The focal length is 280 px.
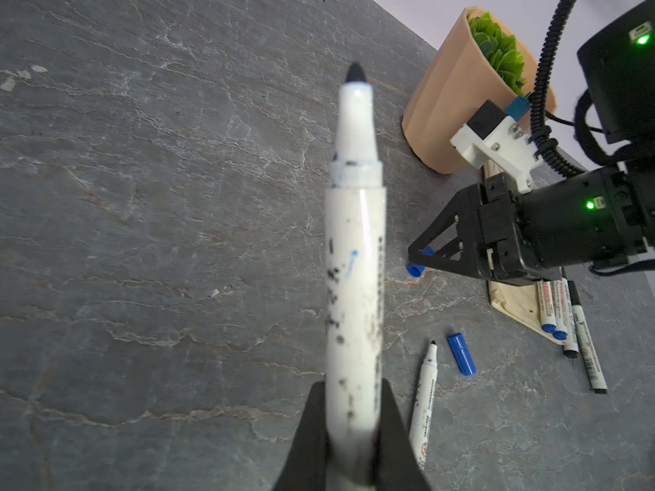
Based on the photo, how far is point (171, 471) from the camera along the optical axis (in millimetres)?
156

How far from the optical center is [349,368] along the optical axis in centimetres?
6.0

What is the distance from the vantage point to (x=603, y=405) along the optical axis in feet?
1.077

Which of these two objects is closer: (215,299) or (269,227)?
(215,299)

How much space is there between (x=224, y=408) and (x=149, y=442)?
39 millimetres

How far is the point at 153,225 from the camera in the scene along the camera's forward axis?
0.644 ft

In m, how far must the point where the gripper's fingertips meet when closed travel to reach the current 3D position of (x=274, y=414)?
0.112

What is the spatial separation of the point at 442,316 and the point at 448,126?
0.187m

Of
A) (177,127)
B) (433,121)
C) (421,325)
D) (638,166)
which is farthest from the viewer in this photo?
(433,121)

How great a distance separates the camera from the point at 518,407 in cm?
27.1

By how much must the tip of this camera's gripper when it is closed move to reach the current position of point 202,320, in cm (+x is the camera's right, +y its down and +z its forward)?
(-8.6, -0.3, 9.3)

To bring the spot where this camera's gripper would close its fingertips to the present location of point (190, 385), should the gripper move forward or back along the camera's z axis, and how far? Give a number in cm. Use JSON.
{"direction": "forward", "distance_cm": 7.8}

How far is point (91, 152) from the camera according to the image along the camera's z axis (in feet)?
0.646

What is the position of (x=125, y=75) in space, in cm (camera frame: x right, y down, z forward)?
(-15.9, -12.5, 22.6)

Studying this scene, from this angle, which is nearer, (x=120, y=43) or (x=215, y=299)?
(x=215, y=299)

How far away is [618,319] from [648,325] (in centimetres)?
10.7

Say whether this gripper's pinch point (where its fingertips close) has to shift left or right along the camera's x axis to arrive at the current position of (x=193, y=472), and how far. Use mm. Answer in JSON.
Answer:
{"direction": "left", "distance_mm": 79}

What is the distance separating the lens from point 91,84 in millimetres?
213

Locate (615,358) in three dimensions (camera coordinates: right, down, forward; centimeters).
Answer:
(41.8, 15.3, 37.7)

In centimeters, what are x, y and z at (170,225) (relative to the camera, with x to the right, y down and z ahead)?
(-10.9, -1.3, 20.1)

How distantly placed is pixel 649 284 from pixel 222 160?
2.673ft

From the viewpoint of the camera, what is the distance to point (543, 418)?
28.0cm

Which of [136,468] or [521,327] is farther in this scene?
[521,327]

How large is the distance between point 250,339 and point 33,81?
0.220 m

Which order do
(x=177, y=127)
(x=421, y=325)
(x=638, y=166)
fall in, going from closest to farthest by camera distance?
(x=638, y=166), (x=177, y=127), (x=421, y=325)

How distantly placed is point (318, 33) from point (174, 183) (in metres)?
0.275

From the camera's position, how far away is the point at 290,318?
0.692 feet
